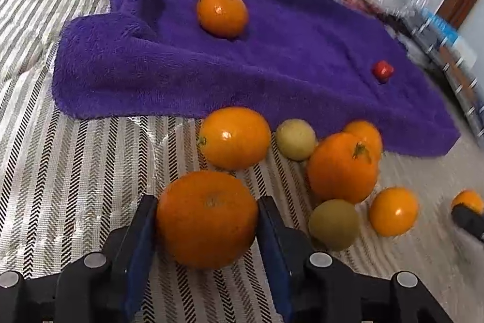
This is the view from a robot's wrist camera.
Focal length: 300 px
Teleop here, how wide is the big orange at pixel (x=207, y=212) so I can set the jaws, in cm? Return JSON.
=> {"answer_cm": 3.7}
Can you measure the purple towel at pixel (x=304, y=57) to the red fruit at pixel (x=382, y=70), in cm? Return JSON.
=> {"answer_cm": 10.3}
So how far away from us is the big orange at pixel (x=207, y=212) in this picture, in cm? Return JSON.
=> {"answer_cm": 10.2}
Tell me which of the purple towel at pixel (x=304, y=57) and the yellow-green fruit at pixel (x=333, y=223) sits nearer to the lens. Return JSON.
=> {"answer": "yellow-green fruit"}
